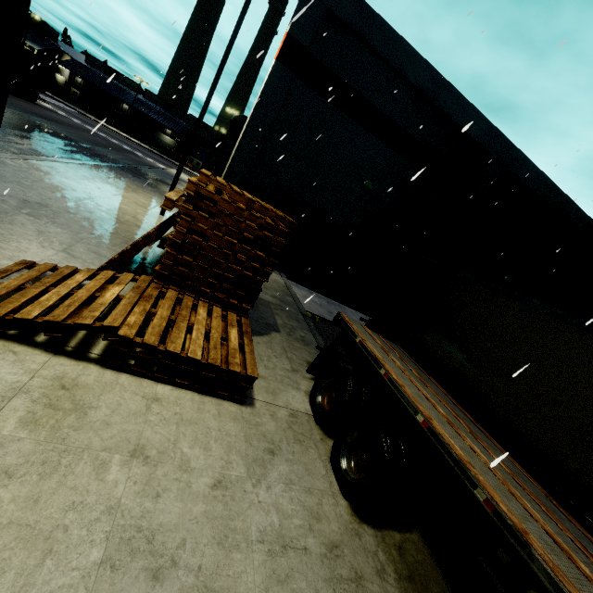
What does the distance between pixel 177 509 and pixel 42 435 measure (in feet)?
4.68

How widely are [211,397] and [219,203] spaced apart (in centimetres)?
326

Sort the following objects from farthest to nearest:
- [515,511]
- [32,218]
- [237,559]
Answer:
1. [32,218]
2. [515,511]
3. [237,559]

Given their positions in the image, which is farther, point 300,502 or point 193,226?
point 193,226

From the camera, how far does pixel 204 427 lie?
12.4ft

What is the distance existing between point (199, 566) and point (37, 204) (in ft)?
28.4

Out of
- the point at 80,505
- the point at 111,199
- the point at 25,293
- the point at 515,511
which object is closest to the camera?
the point at 80,505

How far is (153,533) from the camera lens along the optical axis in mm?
2514

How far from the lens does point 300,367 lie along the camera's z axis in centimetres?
660

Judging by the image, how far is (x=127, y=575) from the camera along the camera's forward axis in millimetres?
2199

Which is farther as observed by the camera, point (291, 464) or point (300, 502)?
point (291, 464)

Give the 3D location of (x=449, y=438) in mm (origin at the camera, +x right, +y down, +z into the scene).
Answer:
(1864, 1729, 3604)

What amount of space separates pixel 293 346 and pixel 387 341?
2.31 metres

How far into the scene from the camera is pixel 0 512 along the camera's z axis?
7.08ft

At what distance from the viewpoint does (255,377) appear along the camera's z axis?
4371mm

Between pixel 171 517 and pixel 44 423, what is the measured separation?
152cm

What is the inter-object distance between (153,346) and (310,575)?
3.01m

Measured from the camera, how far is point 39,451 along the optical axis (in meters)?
2.63

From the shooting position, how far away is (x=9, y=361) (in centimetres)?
323

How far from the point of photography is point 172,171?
3528 cm

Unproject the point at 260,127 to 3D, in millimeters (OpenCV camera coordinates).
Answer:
(-1460, -6919, 12133)

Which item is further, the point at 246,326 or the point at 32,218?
the point at 32,218

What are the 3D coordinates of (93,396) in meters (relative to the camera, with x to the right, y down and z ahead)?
(-2.32, 1.14, 3.38)
